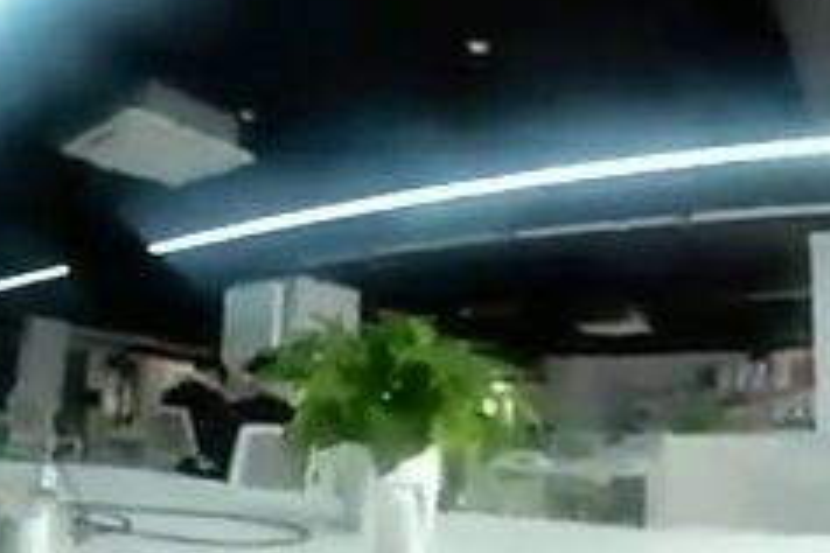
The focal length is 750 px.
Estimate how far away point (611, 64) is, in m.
3.31
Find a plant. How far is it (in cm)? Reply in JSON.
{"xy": [390, 386], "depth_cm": 97.0}
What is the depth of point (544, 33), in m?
3.12
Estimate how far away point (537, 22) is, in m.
3.05
